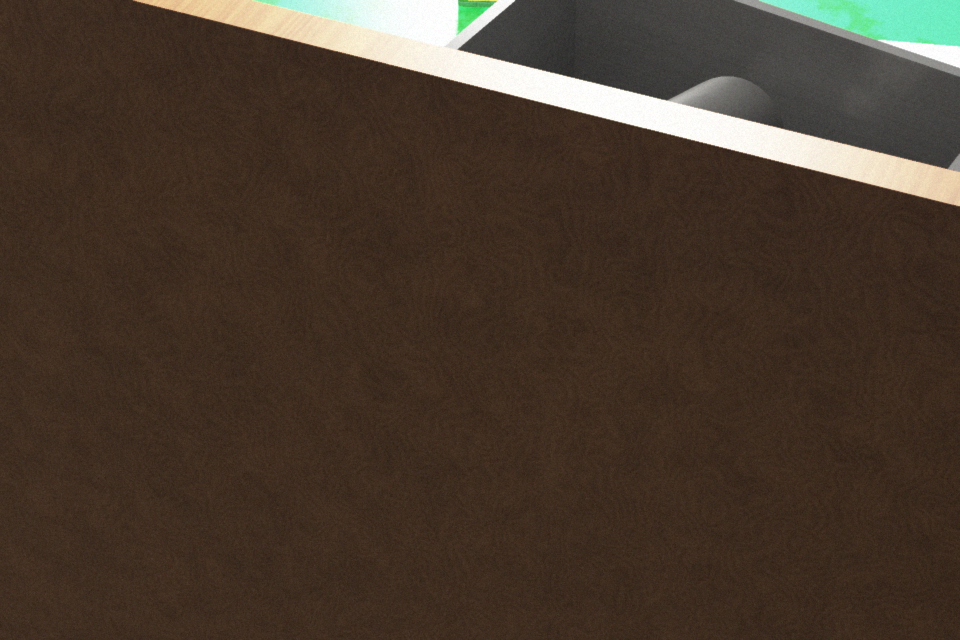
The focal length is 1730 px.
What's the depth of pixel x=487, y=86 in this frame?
Around 0.71 metres.
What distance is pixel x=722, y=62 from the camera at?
The camera is 1.36 metres from pixel x=722, y=62.
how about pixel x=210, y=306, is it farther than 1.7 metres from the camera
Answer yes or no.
no
